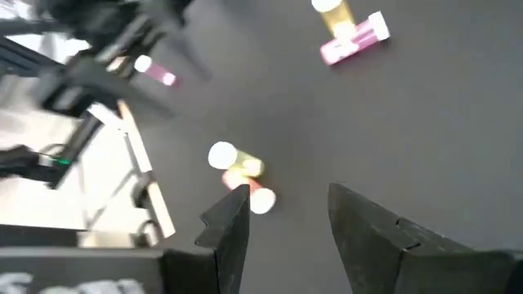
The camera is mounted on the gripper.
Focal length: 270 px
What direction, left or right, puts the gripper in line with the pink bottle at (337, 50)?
right
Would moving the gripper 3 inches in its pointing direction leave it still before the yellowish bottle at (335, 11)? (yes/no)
yes
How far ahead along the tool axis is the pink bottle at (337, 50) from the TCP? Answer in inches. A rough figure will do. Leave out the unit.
8
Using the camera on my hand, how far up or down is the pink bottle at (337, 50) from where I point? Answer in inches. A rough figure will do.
up by 2
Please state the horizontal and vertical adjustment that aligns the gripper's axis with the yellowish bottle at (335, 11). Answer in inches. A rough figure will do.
right by 2, up by 4
